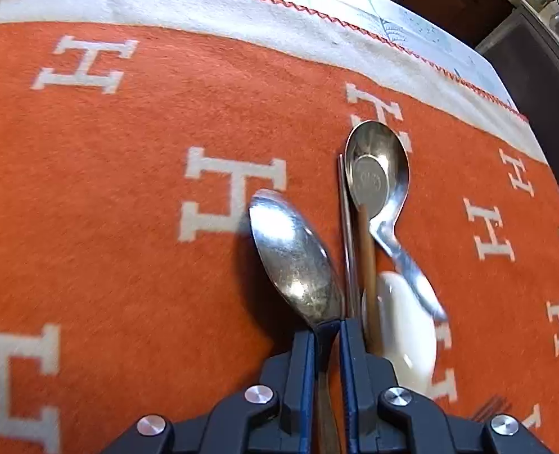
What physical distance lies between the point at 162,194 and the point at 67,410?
0.09 meters

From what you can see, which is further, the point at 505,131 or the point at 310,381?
the point at 505,131

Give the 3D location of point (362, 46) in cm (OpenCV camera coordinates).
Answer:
(6.1, -14.3, 24.1)

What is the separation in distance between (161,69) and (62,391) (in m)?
0.15

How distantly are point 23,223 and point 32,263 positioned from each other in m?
0.02

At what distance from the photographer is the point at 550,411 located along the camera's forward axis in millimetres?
162

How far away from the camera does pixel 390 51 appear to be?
0.26 meters

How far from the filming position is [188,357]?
10.9 cm

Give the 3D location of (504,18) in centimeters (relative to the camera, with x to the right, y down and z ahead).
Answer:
(61.9, -62.0, 70.5)

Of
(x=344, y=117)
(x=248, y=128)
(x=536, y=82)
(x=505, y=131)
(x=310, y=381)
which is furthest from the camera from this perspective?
(x=536, y=82)

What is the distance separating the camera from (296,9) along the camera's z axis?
0.23m

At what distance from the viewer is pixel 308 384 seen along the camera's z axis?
8.5cm

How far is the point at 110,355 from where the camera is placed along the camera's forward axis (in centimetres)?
9.9

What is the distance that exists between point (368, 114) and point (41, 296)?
0.20 m

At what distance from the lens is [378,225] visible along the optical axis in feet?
0.52

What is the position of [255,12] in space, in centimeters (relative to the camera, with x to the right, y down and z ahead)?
(-2.1, -15.0, 20.9)

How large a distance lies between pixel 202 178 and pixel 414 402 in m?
0.11

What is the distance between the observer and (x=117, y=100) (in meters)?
0.14

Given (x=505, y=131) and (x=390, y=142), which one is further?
(x=505, y=131)

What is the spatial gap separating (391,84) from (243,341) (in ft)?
0.68

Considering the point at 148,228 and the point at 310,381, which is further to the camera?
the point at 148,228

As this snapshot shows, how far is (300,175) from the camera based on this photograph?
161 mm

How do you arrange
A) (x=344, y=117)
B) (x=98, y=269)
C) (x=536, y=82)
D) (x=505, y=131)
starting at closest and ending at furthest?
(x=98, y=269), (x=344, y=117), (x=505, y=131), (x=536, y=82)
